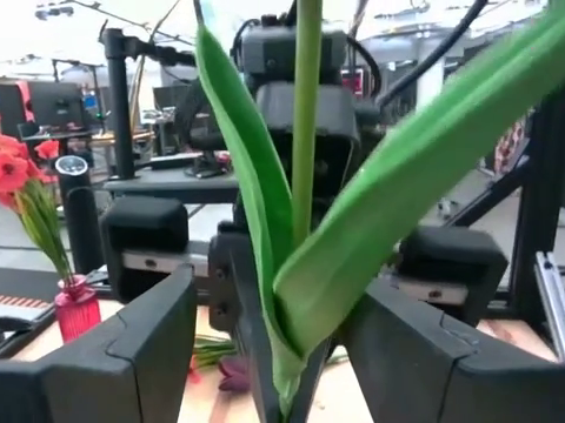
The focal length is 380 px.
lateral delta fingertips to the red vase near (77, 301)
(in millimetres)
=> 203 mm to the left
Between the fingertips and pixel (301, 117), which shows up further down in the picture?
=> the fingertips
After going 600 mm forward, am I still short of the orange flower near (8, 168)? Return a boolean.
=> false
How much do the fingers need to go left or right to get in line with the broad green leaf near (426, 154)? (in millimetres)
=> 20 mm to the right
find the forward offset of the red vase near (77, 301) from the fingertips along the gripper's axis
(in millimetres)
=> roughly 306 mm
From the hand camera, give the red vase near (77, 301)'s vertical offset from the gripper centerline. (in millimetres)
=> 204 mm down
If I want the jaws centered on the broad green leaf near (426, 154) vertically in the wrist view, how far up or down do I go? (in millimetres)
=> 44 mm up
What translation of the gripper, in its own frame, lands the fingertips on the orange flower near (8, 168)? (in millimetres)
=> 221 mm to the left; 25 mm down; 250 mm forward
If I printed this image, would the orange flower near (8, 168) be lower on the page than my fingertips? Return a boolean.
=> false
